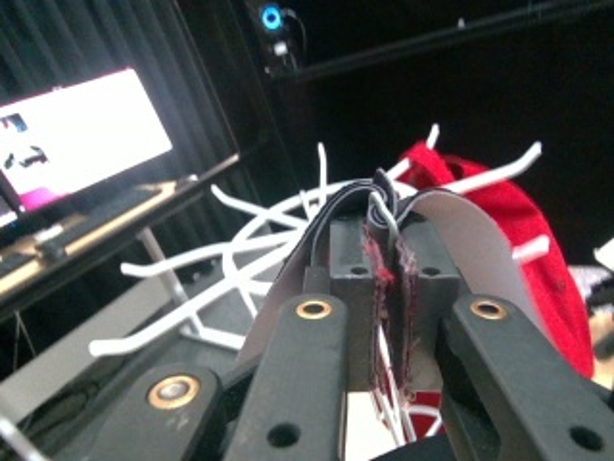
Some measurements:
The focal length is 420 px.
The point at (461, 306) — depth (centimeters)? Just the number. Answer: 7.3
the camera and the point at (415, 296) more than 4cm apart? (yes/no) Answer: yes
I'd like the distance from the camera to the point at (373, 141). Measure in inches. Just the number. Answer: 60.7
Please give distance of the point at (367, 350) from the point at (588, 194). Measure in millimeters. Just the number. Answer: 1380
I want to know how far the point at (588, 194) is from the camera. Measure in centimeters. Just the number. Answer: 118.2
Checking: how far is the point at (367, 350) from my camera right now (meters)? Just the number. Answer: 0.086
